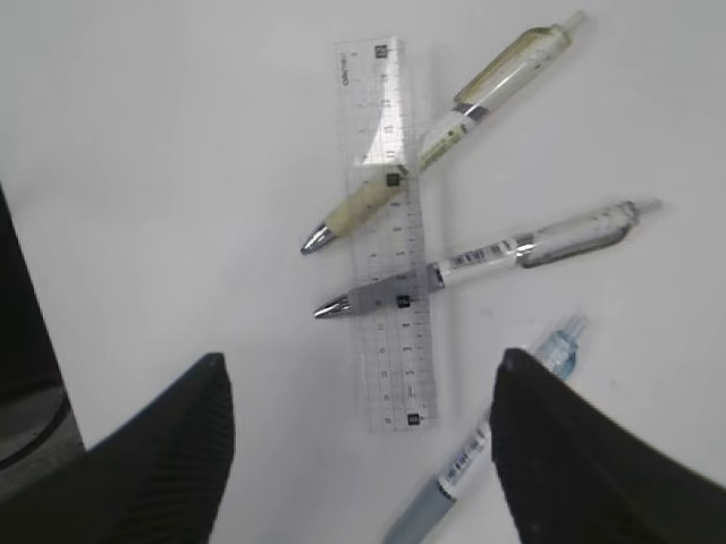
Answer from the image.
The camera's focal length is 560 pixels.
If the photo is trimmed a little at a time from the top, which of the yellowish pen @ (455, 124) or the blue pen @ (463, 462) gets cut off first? the yellowish pen
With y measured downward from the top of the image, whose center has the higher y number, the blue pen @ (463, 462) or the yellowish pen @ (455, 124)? the blue pen
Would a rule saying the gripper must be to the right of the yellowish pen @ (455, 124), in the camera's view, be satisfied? no
